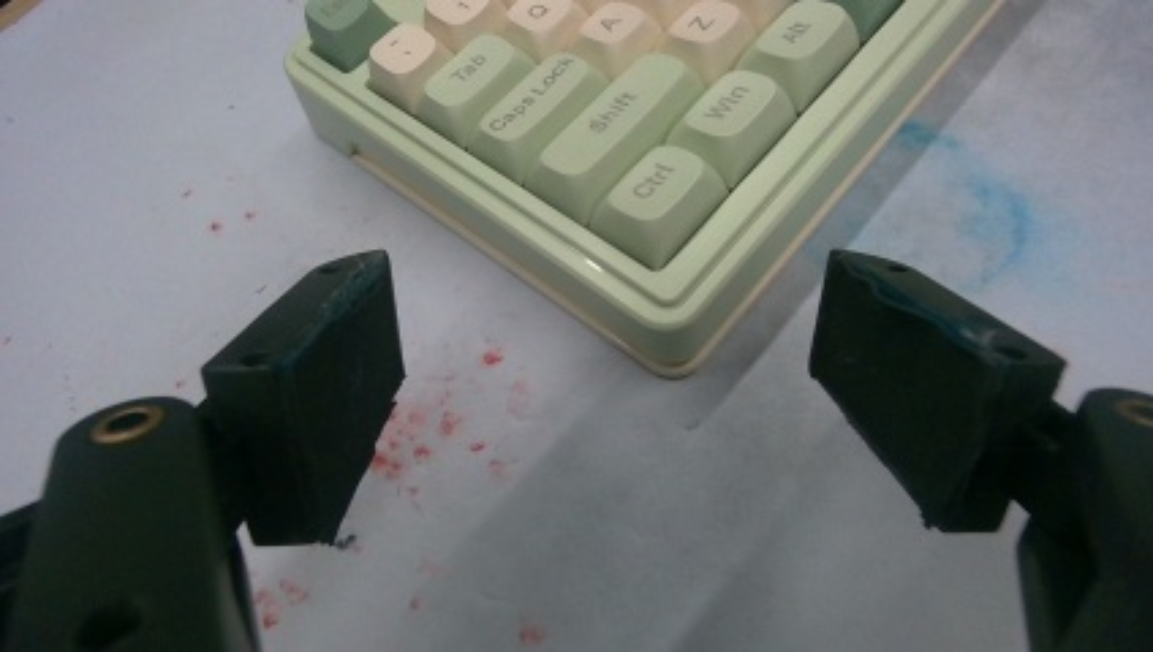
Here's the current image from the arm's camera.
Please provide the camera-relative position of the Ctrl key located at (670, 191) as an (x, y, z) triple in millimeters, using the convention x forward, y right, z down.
(110, 18, -25)

